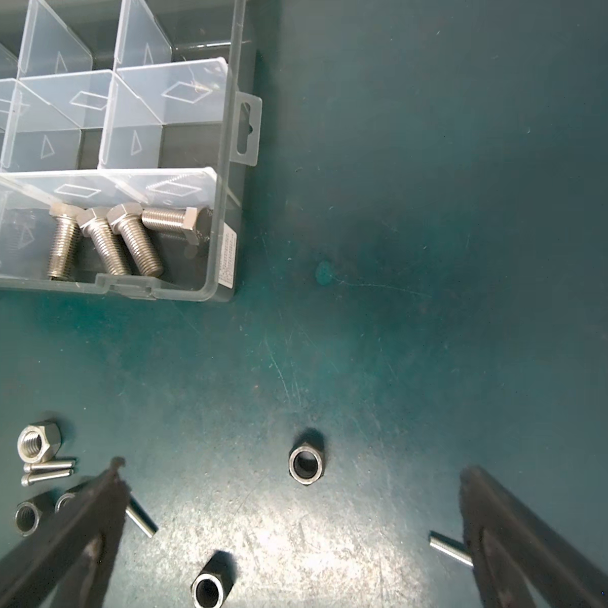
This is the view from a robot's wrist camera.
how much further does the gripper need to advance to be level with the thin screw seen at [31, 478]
That'd be 10.1 centimetres.
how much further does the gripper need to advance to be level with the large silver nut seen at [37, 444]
That'd be 11.6 centimetres.
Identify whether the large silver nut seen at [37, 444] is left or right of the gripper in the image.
Going by the photo, left.
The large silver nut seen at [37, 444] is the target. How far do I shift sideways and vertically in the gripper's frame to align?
Move 18.3 centimetres to the left and 11.7 centimetres down.
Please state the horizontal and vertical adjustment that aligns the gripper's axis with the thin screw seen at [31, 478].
The alignment correction needed for the thin screw seen at [31, 478] in the gripper's own frame is 18.3 centimetres to the left and 13.1 centimetres down.
